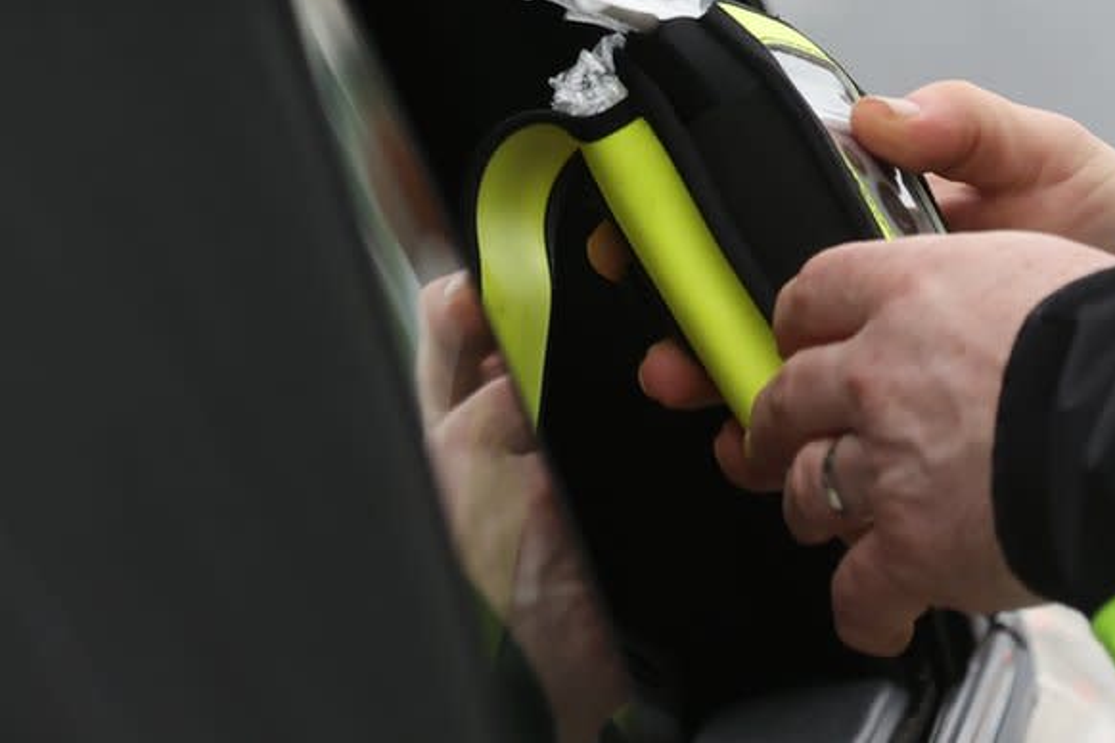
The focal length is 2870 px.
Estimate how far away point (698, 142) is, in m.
0.785
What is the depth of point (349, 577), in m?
0.514
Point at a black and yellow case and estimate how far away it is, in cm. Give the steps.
Pixel: (694, 192)
Edges: (479, 272), (847, 131)
Span in pixels = √((847 − 479)² + (272 − 131)²) = 394 px
Actual span ≈ 10.8 cm
Depth = focal length × actual span / span in pixels = 2870 × 10.8 / 394 = 78.7 cm
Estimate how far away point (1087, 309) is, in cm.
68.0
